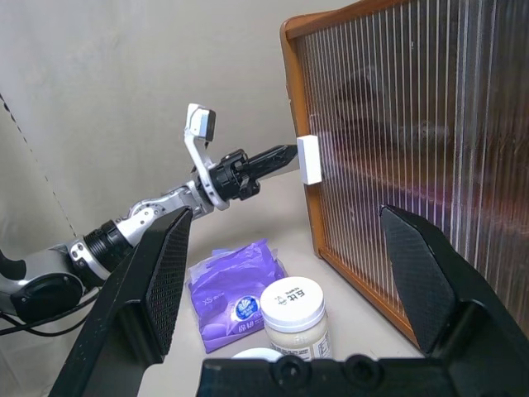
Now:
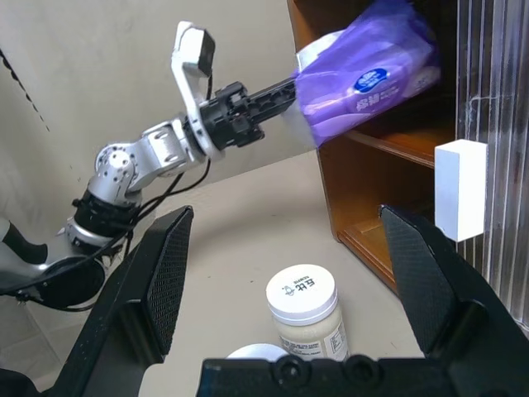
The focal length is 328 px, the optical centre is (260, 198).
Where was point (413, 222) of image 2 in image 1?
on the gripper
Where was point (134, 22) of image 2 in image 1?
[124, 41]
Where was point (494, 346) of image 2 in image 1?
on the gripper
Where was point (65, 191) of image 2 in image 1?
[43, 203]
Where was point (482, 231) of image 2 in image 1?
hidden
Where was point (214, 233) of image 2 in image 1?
[200, 248]
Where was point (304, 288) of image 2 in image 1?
[295, 298]
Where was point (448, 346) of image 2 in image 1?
on the gripper
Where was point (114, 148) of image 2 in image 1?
moved
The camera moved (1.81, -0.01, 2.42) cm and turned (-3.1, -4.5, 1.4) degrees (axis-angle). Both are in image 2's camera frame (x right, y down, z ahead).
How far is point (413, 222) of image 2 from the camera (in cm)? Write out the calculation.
In image 1: it moves with the camera, so can't triangulate
Depth ~ 9.1 cm
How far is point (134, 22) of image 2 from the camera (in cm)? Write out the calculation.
In image 1: (124, 41)
Lens distortion: small
Corrected for the turn = (124, 41) rotated by (3.1, 4.5, -1.4) degrees = (146, 27)
Shift in x = 146 - 134 = 12 px
Pixels from centre = 146 - 260 = -114 px
Depth = (focal length * move right - pixels from centre * move ahead) / shift = (328 * 1.81 - (-114) * 2.42) / 12 = (593.68 - (-275.88)) / 12 = 869.56 / 12 = 72.5 cm
